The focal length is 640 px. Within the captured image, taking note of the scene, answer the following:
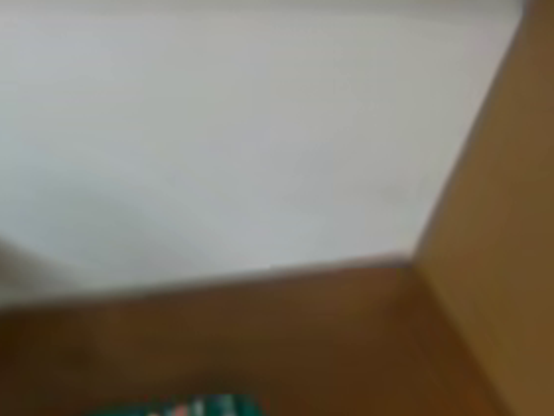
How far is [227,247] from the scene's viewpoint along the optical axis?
0.767 meters

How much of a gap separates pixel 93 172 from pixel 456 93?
0.400 m

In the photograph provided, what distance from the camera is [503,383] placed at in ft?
2.436

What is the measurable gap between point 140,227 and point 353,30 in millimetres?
303

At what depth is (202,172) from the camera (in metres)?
0.674

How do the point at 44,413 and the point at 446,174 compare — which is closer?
the point at 44,413

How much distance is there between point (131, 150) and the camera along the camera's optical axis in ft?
2.048

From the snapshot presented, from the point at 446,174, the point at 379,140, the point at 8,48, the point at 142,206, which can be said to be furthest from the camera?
the point at 446,174

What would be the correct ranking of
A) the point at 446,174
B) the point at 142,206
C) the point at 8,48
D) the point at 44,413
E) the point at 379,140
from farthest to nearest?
1. the point at 446,174
2. the point at 379,140
3. the point at 142,206
4. the point at 44,413
5. the point at 8,48

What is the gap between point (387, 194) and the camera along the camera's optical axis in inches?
31.39

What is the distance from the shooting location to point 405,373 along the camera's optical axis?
2.434 ft

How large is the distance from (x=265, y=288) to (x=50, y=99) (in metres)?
0.362

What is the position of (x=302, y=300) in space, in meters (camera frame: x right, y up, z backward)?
(0.032, -0.117, -0.799)

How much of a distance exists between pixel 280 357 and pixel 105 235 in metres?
0.240

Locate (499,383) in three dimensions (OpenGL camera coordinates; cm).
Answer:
(26.2, -20.7, -74.6)

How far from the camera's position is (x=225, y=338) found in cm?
73.1

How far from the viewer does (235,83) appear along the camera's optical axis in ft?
2.012

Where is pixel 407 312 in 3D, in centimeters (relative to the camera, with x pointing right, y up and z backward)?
(16.6, -13.4, -81.6)

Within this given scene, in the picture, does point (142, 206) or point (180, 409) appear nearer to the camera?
point (180, 409)

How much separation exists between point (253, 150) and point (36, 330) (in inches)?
12.14

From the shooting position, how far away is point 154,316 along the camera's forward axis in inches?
28.99

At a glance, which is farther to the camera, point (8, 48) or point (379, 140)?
point (379, 140)

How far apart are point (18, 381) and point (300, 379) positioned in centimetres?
29.8
